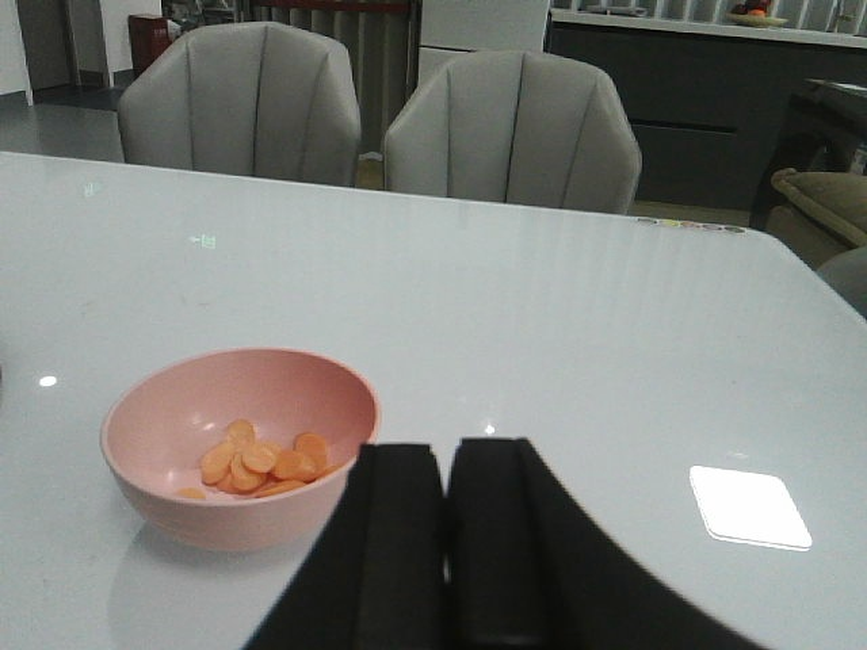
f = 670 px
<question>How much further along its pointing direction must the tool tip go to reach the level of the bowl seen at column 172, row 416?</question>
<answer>approximately 8.7 in</answer>
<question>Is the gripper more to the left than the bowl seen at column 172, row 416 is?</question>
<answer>no</answer>
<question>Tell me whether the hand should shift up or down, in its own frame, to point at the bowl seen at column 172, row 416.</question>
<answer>down</answer>
